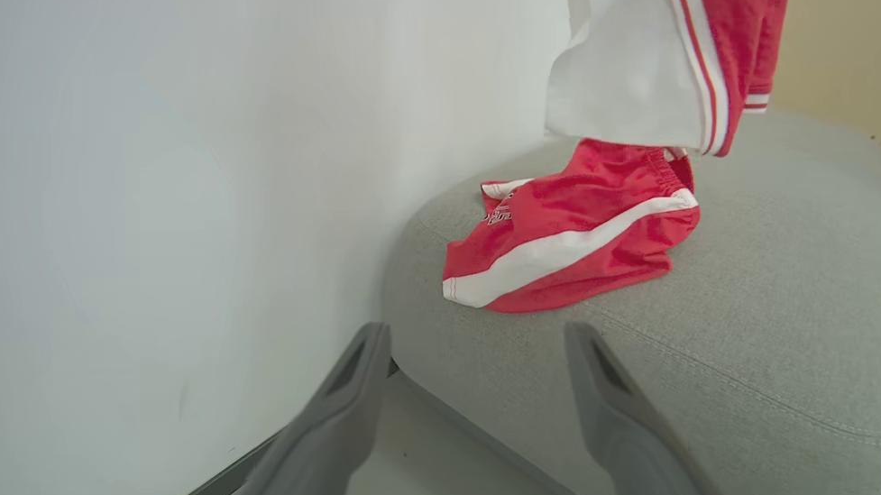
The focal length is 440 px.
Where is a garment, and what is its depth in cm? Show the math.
Position in the image: (576, 233)
Edges: (549, 175), (588, 297)
Size in the image = √((588 − 549)² + (297 − 175)²) = 128 px
True size ≈ 12.9 cm
Depth = focal length × true size ÷ size in the image = 440 × 12.9 ÷ 128 = 44.3 cm
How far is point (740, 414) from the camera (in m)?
0.357
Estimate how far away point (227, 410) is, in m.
0.521
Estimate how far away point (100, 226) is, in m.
0.333
